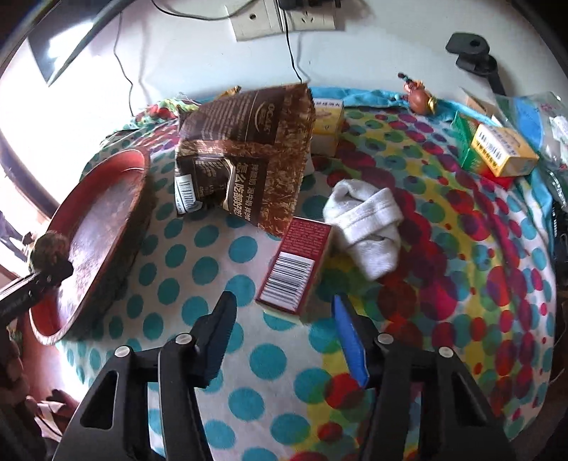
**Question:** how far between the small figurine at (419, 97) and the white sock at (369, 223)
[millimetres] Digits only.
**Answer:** 258

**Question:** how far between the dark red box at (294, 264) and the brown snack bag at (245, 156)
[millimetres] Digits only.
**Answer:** 79

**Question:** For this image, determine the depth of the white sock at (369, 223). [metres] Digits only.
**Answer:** 0.132

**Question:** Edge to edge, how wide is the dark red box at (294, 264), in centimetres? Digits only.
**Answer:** 2.9

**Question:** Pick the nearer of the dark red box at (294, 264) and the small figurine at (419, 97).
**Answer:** dark red box

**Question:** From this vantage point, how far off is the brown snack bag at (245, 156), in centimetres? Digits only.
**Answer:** 13.8

